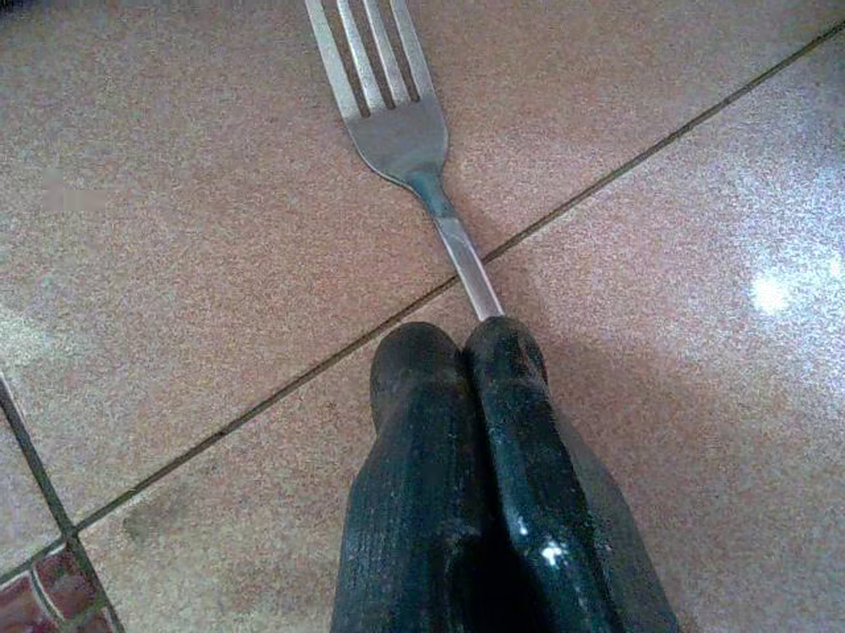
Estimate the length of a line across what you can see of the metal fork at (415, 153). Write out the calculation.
True size: about 1.9 cm
Endpoints: (371, 168), (447, 143)
Size in pixels = sqrt((447 - 371)^2 + (168 - 143)^2) = 80 px
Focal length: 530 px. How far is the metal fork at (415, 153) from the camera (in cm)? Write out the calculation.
Depth = focal length * true size / size in pixels = 530 * 1.9 / 80 = 12.6 cm
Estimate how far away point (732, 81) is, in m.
0.130
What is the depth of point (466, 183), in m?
0.121
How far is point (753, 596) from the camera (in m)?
0.096
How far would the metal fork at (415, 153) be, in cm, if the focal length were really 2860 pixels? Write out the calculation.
Depth = focal length * true size / size in pixels = 2860 * 1.9 / 80 = 67.9 cm
